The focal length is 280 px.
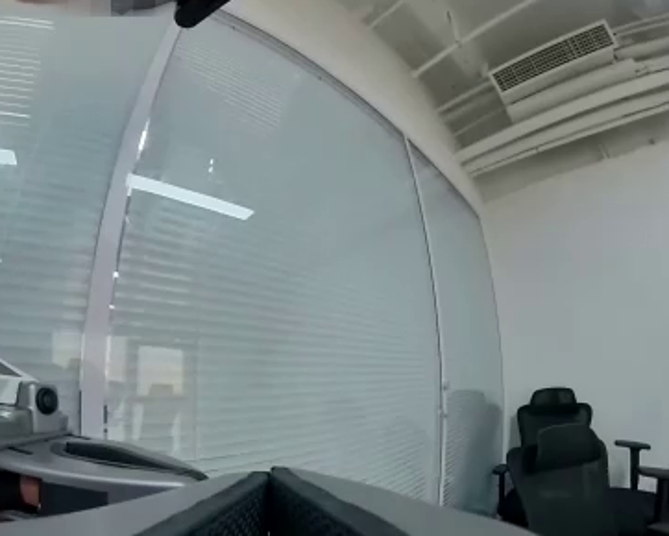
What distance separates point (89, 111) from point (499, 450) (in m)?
2.390

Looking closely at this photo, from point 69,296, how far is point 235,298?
279 millimetres

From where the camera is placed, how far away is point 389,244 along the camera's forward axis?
95.6cm

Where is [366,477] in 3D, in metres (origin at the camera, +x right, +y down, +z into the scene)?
(0.106, 0.527, 0.599)

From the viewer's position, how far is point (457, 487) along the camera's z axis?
0.963 m

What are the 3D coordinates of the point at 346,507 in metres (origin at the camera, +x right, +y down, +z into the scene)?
(0.007, 0.070, 0.065)

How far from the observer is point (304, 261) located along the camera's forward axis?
648mm

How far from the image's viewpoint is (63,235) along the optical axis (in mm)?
308

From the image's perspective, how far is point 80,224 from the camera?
330mm

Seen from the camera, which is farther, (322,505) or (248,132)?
(248,132)

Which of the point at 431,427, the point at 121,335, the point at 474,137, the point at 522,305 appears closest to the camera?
the point at 121,335

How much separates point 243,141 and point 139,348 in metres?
0.514

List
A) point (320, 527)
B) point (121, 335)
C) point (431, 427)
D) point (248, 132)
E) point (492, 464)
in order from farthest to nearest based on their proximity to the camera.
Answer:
point (492, 464), point (431, 427), point (248, 132), point (121, 335), point (320, 527)

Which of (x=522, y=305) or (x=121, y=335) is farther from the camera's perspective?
(x=522, y=305)

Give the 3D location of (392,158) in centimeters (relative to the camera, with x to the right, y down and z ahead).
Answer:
(25.1, -46.7, 121.3)

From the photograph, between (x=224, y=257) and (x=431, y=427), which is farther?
(x=431, y=427)

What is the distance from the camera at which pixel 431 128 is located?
182.0cm

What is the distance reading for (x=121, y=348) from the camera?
12.60 inches

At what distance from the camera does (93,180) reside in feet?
1.190

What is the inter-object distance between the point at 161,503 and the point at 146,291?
404 millimetres

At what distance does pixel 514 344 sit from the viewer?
188.3 cm

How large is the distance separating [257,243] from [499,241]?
2.161 metres

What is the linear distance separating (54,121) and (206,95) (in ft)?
1.133
